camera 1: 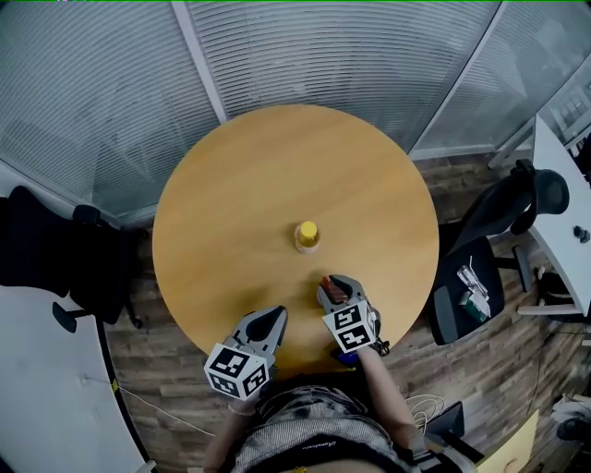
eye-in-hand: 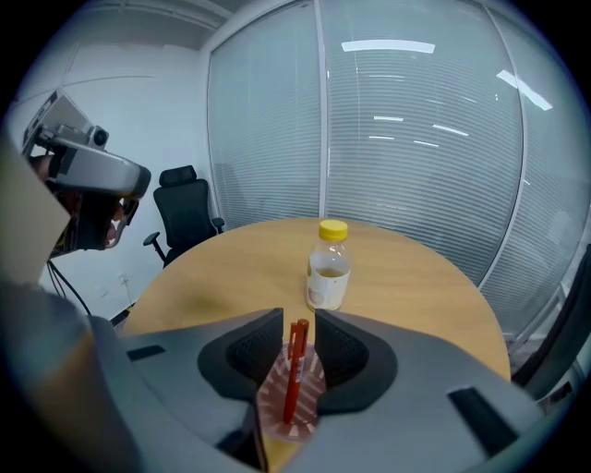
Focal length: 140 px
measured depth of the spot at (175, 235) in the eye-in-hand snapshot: 42.2 inches
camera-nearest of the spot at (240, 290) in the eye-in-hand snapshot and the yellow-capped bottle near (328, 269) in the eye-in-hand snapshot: the yellow-capped bottle near (328, 269) in the eye-in-hand snapshot
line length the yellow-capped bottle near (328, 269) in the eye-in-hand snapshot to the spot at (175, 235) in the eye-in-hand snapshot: 57.9 inches
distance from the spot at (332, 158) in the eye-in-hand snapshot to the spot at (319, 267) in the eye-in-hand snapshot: 27.3 inches
